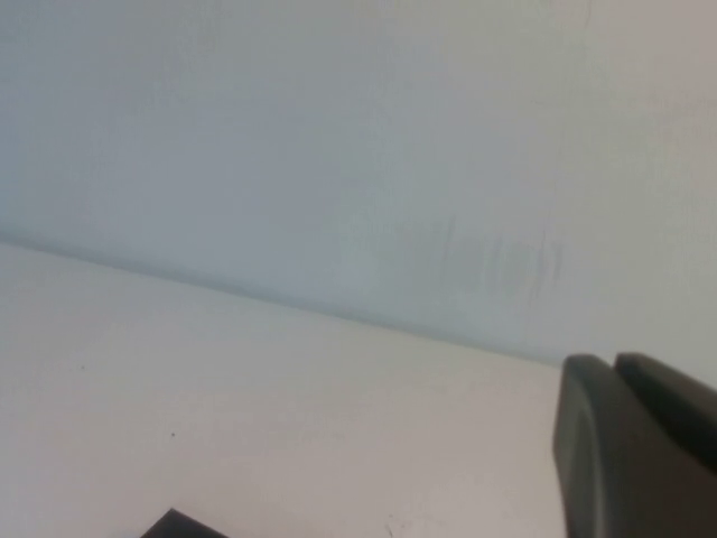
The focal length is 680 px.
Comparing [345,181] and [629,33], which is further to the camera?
[345,181]

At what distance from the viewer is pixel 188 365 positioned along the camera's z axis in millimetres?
711

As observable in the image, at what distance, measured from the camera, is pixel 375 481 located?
57.0cm

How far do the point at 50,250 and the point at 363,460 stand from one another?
0.571 m

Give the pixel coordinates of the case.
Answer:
[180, 525]

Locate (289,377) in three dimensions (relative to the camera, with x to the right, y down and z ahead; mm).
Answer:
(-69, 97, 703)

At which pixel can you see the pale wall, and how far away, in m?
[337,147], 0.733 m

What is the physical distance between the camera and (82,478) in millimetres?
556

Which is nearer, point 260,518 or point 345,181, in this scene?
point 260,518

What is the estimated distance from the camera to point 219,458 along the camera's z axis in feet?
1.911

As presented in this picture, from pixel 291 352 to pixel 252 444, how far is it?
0.522 feet

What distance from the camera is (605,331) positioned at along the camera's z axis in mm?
731

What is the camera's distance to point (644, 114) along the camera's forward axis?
627 mm

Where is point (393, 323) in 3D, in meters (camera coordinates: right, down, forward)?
(0.044, 0.047, 0.805)

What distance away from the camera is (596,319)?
0.729 m

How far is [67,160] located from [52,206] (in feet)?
0.247

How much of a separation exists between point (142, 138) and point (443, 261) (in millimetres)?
378

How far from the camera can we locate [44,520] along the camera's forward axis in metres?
0.514
